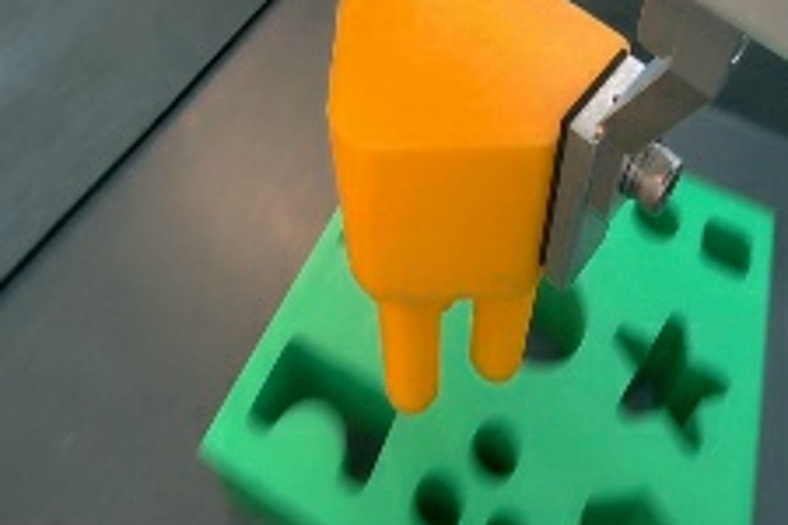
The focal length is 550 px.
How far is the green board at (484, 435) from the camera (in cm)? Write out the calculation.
Real size ≈ 24.5 cm
Edge pixels: (220, 418), (755, 453)
Size in pixels = √((755 − 220)² + (453 − 418)²) = 536 px
Depth = focal length × real size ÷ size in pixels = 550 × 24.5 ÷ 536 = 25.1 cm
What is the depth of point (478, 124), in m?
0.103
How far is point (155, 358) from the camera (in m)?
0.318
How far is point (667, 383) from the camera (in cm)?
29.8
